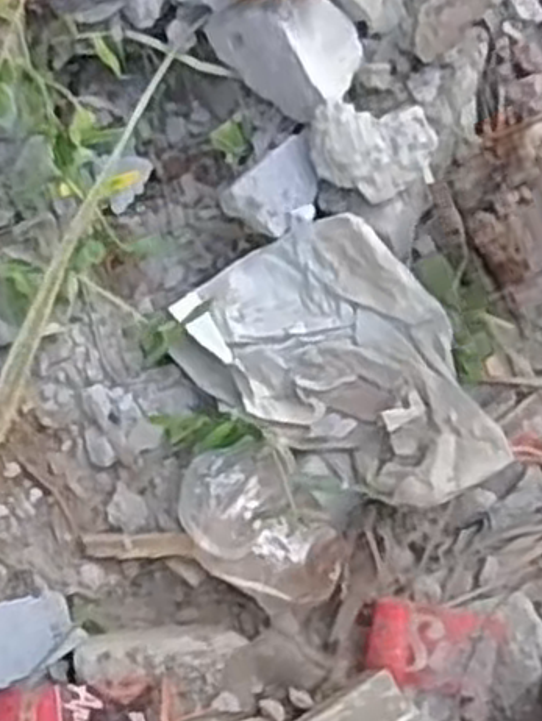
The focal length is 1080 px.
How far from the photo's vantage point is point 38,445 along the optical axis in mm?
640

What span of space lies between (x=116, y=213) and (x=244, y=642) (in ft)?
0.894

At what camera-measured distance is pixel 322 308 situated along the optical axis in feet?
2.019

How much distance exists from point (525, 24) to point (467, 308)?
0.181m

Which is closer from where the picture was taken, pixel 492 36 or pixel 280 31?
pixel 280 31

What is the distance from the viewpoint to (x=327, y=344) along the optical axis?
0.610 metres

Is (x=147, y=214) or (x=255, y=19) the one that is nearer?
(x=255, y=19)

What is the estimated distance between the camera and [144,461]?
0.636 m

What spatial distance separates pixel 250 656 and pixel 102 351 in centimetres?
19.7

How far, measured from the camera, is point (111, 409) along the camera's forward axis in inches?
25.21

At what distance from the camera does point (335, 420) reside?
60.7 cm

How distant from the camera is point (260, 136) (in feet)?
2.096

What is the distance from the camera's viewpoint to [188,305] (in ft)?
2.042

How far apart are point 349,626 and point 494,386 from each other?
0.159 m

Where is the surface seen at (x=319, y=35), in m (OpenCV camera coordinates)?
(0.027, -0.182, 0.603)

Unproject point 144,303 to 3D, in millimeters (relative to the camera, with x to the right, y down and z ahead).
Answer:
(-79, -35, 662)

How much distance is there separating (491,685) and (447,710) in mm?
29

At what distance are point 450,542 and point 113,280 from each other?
0.836ft

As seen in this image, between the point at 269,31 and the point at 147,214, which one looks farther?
the point at 147,214

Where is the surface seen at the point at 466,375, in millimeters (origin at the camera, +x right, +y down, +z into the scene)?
(110, 8, 627)

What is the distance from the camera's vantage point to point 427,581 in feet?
2.046
